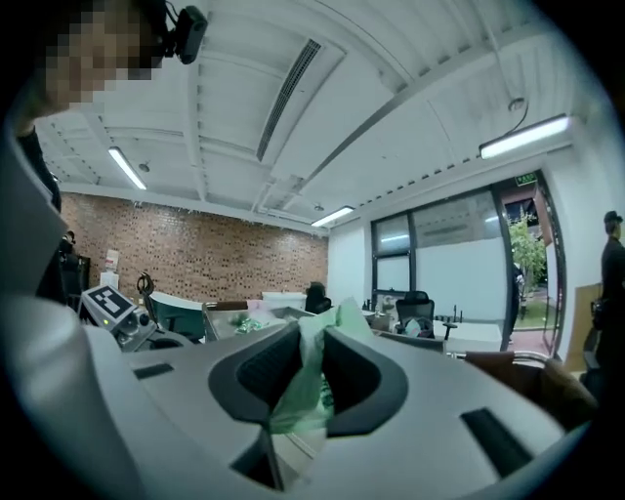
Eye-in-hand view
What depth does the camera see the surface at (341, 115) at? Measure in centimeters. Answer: 100 centimeters
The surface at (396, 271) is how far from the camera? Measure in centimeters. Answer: 276 centimeters
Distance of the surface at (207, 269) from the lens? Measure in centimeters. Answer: 290 centimeters
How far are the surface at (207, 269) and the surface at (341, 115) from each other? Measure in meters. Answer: 3.56 meters
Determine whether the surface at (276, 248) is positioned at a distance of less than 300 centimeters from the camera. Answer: no
